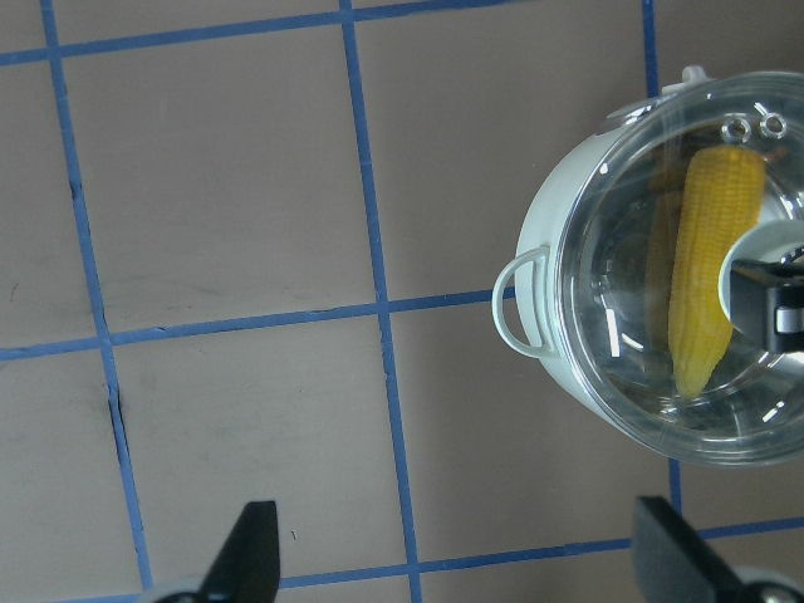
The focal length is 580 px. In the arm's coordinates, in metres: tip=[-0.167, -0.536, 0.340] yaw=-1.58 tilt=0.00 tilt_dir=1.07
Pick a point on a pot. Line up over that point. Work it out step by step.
Pot: at (746, 421)
Going straight down, the gripper lands at: (421, 329)
Offset right in the image ~ 0.219 m
Offset up in the image ~ -0.049 m
Image right, in the arm's axes = (cos(yaw), sin(yaw)) = (cos(-1.58), sin(-1.58)) = (-0.009, -1.000)
Image up, in the arm's axes = (-sin(yaw), cos(yaw)) = (1.000, -0.009)
Move = offset right * image right + offset up * image up = 0.219 * (-0.009, -1.000) + (-0.049) * (1.000, -0.009) = (-0.051, -0.219) m
Target = tip + move = (-0.167, -0.536) + (-0.051, -0.219) = (-0.218, -0.755) m
Length of the move = sqrt((-0.051)**2 + (-0.219)**2) = 0.225 m
Lined up to begin with (within 0.02 m)? 0.225 >= 0.02, so no
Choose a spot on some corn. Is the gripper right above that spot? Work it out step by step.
Corn: at (724, 187)
Going straight down, the gripper lands at: (421, 329)
Offset right in the image ~ 0.203 m
Offset up in the image ~ 0.110 m
Image right, in the arm's axes = (cos(yaw), sin(yaw)) = (cos(-1.58), sin(-1.58)) = (-0.009, -1.000)
Image up, in the arm's axes = (-sin(yaw), cos(yaw)) = (1.000, -0.009)
Move = offset right * image right + offset up * image up = 0.203 * (-0.009, -1.000) + 0.110 * (1.000, -0.009) = (0.108, -0.204) m
Target = tip + move = (-0.167, -0.536) + (0.108, -0.204) = (-0.059, -0.740) m
Length of the move = sqrt(0.108**2 + (-0.204)**2) = 0.231 m
Lined up (within 0.02 m)? 0.231 >= 0.02, so no
